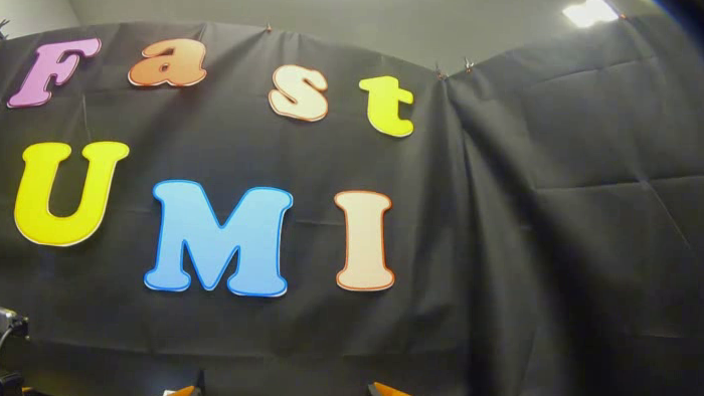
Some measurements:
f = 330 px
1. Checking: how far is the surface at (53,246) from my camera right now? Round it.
around 52 cm
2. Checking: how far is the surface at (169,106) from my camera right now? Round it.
around 75 cm
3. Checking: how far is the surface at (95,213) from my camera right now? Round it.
around 59 cm
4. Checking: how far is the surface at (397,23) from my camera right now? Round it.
around 148 cm
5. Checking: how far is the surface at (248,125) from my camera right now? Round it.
around 82 cm
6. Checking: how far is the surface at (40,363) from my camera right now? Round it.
around 38 cm
